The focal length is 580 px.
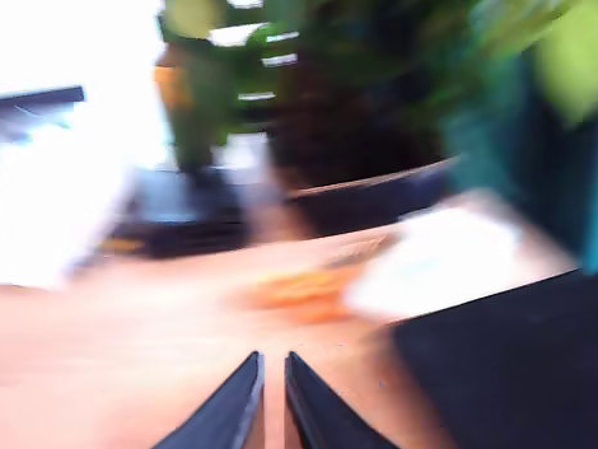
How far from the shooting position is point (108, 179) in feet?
1.50

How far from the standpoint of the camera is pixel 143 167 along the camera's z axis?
500 millimetres

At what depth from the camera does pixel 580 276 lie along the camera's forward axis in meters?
0.32

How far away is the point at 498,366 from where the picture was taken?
10.42 inches

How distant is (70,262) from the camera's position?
40.7cm

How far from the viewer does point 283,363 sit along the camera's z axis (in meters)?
0.31

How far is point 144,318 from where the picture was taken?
0.35 meters

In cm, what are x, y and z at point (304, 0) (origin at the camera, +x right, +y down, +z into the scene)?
(0.3, -13.6, 35.9)

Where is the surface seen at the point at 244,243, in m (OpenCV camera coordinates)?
(-0.039, 0.014, 0.420)

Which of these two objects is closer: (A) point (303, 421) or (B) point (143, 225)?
(A) point (303, 421)

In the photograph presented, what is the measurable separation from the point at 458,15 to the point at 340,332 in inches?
8.35

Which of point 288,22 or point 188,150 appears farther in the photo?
point 188,150

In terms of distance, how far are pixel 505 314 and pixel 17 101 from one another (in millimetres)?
334

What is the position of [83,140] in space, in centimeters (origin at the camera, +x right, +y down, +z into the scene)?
(-16.6, -6.5, 44.1)

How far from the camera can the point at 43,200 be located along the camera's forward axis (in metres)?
0.41

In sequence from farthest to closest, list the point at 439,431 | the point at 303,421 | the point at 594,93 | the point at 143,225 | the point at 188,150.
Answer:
the point at 188,150
the point at 143,225
the point at 594,93
the point at 439,431
the point at 303,421

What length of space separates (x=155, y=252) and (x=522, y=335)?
250 mm

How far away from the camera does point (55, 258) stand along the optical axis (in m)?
0.40

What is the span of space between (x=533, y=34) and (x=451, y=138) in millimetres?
112

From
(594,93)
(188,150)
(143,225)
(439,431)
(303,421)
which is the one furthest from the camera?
(188,150)

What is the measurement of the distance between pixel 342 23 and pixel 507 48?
4.03 inches

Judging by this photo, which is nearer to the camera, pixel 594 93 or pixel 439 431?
pixel 439 431

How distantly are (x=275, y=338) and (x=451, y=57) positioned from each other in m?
0.22
